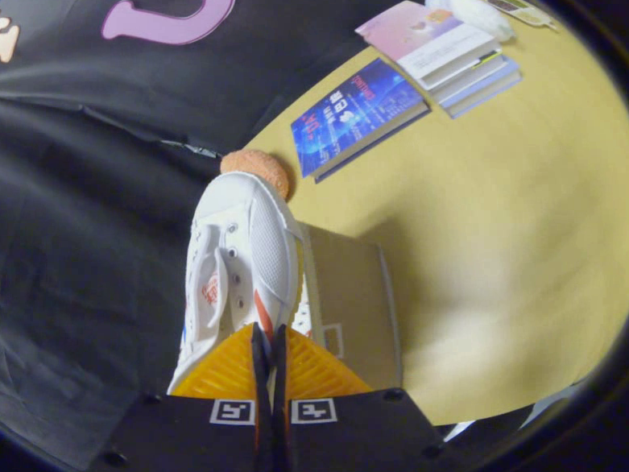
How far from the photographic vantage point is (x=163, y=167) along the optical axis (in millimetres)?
674

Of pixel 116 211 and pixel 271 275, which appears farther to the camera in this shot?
pixel 116 211

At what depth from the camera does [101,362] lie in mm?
394

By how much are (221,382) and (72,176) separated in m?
0.735

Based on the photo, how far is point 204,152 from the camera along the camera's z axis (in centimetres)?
80.9

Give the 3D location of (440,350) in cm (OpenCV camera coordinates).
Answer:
(16.6, 16.5, 27.8)

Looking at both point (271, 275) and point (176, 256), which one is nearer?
point (271, 275)

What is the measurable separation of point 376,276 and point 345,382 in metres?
0.245

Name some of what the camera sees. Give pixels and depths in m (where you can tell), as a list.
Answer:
- yellow table (515, 249)
- blue book (358, 116): 0.399 m
- tan cardboard storage box (354, 306): 0.260 m
- white sneaker (241, 265)

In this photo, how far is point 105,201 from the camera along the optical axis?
520 millimetres

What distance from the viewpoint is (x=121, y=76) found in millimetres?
429

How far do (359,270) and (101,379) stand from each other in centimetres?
64.1

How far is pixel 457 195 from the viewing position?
306 millimetres

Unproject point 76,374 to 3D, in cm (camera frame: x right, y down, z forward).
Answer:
(-51.8, 38.4, 32.9)

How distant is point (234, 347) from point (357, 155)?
15.94 inches

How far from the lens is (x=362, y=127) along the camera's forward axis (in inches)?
15.36

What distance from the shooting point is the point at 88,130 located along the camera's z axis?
49.4cm
